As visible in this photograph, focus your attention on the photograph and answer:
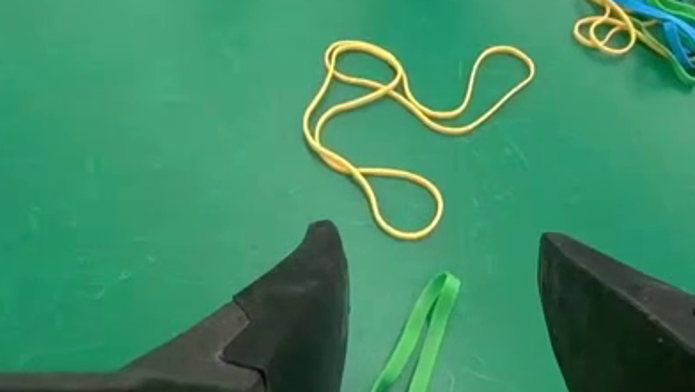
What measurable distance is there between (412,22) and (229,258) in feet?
0.588

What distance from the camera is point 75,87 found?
28.6 cm

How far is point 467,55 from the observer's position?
1.056 feet

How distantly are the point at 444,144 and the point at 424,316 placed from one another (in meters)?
0.092

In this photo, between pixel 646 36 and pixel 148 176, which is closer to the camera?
pixel 148 176

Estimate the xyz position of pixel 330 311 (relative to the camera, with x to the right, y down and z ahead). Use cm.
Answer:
(-0.2, 1.7, 8.7)

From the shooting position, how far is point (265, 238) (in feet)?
0.815

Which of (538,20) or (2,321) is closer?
(2,321)

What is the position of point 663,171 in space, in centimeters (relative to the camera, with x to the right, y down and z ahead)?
(16.5, -1.3, 28.6)

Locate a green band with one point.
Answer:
(415, 337)

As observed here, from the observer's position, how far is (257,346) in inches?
2.53

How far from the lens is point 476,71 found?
1.034ft

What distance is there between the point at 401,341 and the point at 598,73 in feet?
0.672

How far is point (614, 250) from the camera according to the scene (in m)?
0.257

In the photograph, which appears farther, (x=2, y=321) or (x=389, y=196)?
(x=389, y=196)

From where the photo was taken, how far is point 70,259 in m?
0.238

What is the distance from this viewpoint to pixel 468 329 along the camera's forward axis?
233 mm

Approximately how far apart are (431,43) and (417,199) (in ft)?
0.358
